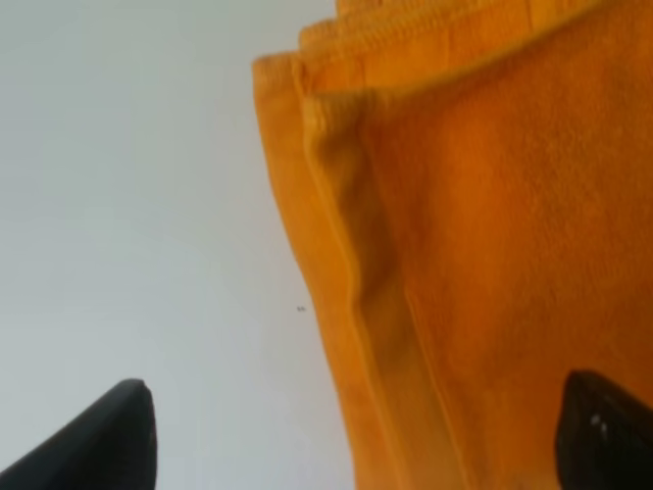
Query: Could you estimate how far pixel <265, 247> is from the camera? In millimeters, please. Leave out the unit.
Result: 242
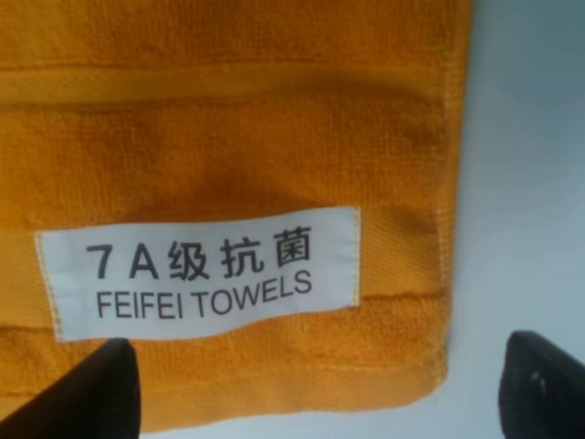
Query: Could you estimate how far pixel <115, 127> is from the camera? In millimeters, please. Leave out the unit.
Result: 141
